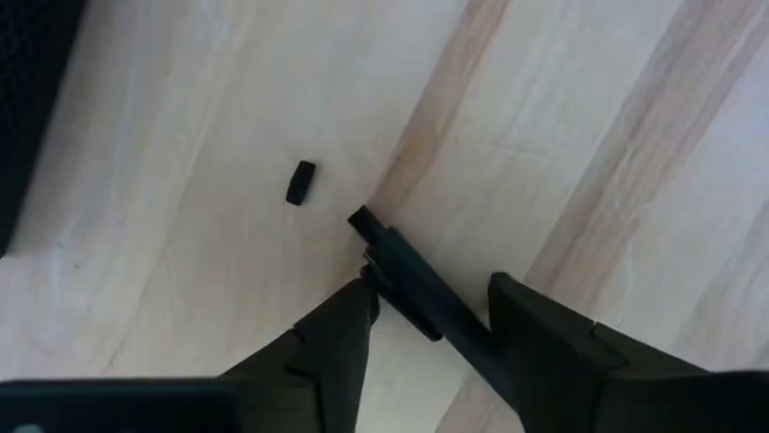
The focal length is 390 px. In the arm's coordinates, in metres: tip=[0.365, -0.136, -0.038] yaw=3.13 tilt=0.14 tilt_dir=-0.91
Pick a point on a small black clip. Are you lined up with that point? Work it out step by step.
Small black clip: pixel (300, 182)
Spot straight below the gripper: (423, 289)
Error right in the image ≈ -0.031 m
Error up in the image ≈ 0.031 m
Image right, in the arm's axes = (cos(yaw), sin(yaw)) = (cos(3.13), sin(3.13)) = (-1.000, 0.012)
Image up, in the arm's axes = (-sin(yaw), cos(yaw)) = (-0.012, -1.000)
Move = error right × image right + error up × image up = -0.031 × (-1.000, 0.012) + 0.031 × (-0.012, -1.000) = (0.031, -0.031) m
Goal = tip + move = (0.365, -0.136) + (0.031, -0.031) = (0.396, -0.167) m
Distance to move = √(0.031² + (-0.031)²) = 0.044 m
Lined up (within 0.02 m)? 0.044 ≥ 0.02, so no
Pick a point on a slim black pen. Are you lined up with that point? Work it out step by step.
Slim black pen: pixel (403, 271)
Spot straight below the gripper: (423, 289)
Error right in the image ≈ -0.005 m
Error up in the image ≈ 0.009 m
Image right, in the arm's axes = (cos(yaw), sin(yaw)) = (cos(3.13), sin(3.13)) = (-1.000, 0.012)
Image up, in the arm's axes = (-sin(yaw), cos(yaw)) = (-0.012, -1.000)
Move = error right × image right + error up × image up = -0.005 × (-1.000, 0.012) + 0.009 × (-0.012, -1.000) = (0.005, -0.009) m
Goal = tip + move = (0.365, -0.136) + (0.005, -0.009) = (0.370, -0.145) m
Distance to move = √(0.005² + (-0.009)²) = 0.010 m
Lined up (within 0.02 m)? 0.010 < 0.02, so yes
